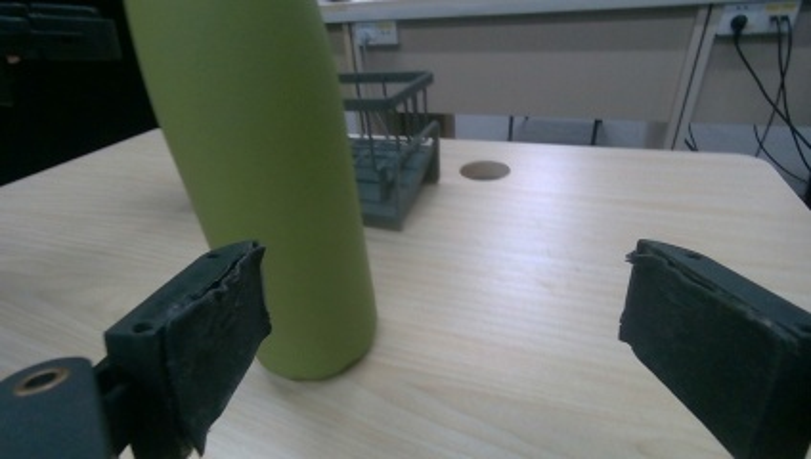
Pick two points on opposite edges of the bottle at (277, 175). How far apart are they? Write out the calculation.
Actual size ≈ 6.6 cm
Edge pixels: (191, 199), (351, 156)
Size in pixels = sqrt((351 - 191)^2 + (199 - 156)^2) = 166 px
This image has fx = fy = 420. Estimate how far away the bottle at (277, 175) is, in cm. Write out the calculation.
Distance from the camera = focal length * actual size / size in pixels = 420 * 6.6 / 166 = 16.7 cm
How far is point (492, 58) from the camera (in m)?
1.490
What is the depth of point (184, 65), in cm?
13.4
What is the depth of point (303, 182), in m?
0.160
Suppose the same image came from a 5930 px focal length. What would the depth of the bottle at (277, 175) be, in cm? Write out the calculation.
Distance from the camera = focal length * actual size / size in pixels = 5930 * 6.6 / 166 = 235.8 cm
